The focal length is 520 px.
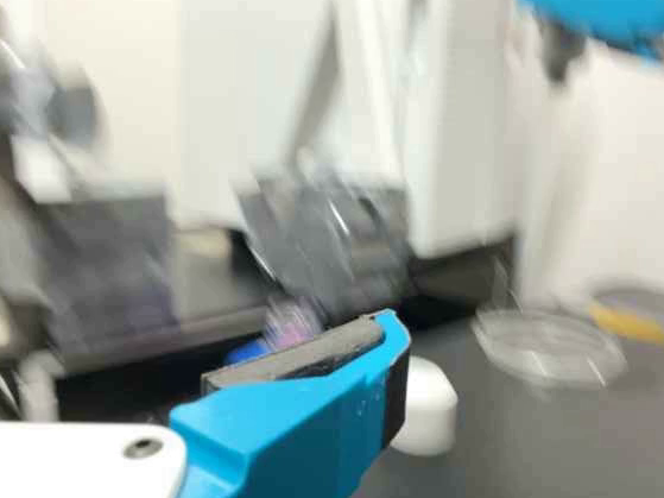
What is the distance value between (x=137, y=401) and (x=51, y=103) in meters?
0.22

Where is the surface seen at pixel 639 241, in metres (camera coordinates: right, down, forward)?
(0.406, -0.009, 0.691)

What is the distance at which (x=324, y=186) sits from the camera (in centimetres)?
47.6

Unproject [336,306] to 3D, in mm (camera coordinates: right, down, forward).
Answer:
(4, 52, 474)

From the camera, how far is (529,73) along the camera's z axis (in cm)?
64.1

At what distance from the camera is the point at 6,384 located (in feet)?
1.15

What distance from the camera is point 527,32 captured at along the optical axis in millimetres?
600

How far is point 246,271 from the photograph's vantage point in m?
0.62

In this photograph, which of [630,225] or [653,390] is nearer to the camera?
[653,390]

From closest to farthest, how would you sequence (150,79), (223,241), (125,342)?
1. (125,342)
2. (223,241)
3. (150,79)

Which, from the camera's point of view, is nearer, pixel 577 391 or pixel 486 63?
pixel 577 391

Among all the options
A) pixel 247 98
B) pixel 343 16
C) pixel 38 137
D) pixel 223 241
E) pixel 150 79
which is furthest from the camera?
pixel 150 79

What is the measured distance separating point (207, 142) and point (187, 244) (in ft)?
0.51

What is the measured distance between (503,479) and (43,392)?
30.5cm

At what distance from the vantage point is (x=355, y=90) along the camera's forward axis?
493mm

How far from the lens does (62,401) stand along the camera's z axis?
36.8 centimetres

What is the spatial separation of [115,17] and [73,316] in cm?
81.7

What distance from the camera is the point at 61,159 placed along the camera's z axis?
0.33m

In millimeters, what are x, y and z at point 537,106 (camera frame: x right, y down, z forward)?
(265, -184, 679)

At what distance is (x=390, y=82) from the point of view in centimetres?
50.0

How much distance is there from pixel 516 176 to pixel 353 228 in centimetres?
31.7

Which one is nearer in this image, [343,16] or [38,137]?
[38,137]

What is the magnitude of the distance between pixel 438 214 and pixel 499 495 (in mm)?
349
